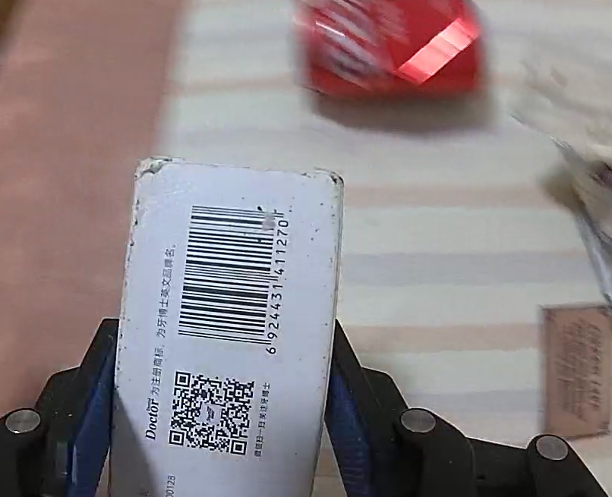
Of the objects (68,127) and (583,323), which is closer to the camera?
(583,323)

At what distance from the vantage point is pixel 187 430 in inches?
3.88

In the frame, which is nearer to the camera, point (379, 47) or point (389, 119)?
point (379, 47)

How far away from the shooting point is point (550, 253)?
24.4 centimetres

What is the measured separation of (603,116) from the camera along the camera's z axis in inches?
10.42

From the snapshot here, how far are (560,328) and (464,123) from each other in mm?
134

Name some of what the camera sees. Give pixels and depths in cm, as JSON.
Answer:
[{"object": "brown printed card", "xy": [576, 372], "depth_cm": 22.3}, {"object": "white box", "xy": [227, 357], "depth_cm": 10.3}]

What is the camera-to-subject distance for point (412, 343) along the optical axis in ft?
0.779

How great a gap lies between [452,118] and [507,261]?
93mm

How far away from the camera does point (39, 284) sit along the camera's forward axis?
0.866ft

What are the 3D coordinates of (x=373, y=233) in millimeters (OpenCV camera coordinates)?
(37, -8, 257)

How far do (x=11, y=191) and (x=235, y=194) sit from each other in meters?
0.265

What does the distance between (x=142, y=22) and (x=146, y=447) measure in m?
0.333

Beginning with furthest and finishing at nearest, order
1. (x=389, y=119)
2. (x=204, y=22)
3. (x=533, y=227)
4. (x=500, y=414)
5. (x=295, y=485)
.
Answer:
(x=204, y=22)
(x=389, y=119)
(x=533, y=227)
(x=500, y=414)
(x=295, y=485)

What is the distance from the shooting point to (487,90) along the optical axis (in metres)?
0.278

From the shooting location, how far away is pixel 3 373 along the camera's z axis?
0.813 feet

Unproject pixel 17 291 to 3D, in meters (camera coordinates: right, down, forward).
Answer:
(-0.186, 0.032, 0.264)

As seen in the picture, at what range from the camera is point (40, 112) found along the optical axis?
1.007 ft
